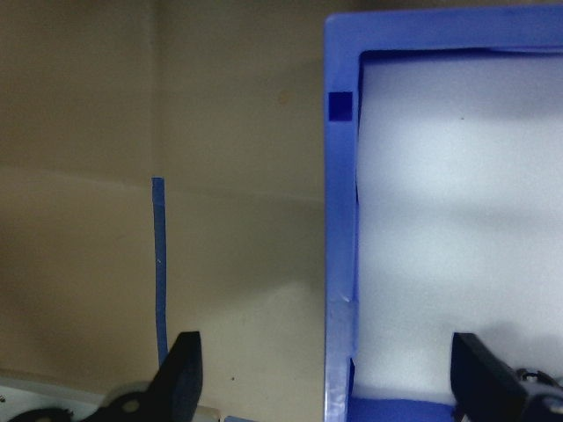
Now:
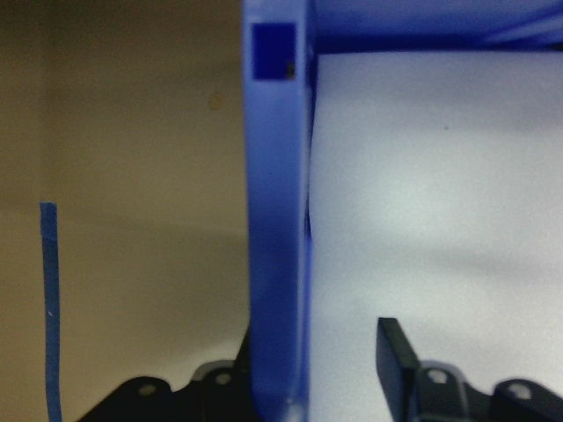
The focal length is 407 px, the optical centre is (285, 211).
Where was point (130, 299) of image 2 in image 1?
[219, 250]
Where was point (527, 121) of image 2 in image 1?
[529, 110]
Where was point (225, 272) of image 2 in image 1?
[290, 230]
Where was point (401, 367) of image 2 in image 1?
on the gripper
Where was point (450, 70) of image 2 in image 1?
[467, 72]
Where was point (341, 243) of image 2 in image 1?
[380, 206]
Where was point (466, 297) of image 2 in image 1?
[479, 248]
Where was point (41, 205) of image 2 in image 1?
[153, 179]
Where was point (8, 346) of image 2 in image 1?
[127, 286]
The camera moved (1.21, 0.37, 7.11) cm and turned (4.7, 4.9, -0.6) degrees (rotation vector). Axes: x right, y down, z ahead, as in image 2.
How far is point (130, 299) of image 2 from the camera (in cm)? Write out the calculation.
Match in image 1: (219, 250)
Lens distortion: small
Without the rotation = (219, 250) rotated by (-4.7, -4.9, 0.6) degrees = (181, 284)
Shift in x = 181 - 130 = 51 px
Pixels from centre = 181 - 285 = -104 px
Depth = (focal length · move right - pixels from centre · move ahead) / shift = (407 · 1.21 - (-104) · 7.11) / 51 = (492.47 - (-739.44)) / 51 = 1231.91 / 51 = 24.2 cm
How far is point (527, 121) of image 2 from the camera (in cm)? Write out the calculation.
Match in image 1: (529, 110)
Lens distortion: small
Without the rotation = (529, 110) rotated by (-4.7, -4.9, 0.6) degrees = (481, 151)
Shift in x = 481 - 527 = -46 px
Pixels from centre = 481 - 285 = 196 px
Depth = (focal length · move right - pixels from centre · move ahead) / shift = (407 · 1.21 - 196 · 7.11) / (-46) = (492.47 - 1393.56) / (-46) = -901.09 / (-46) = 19.6 cm
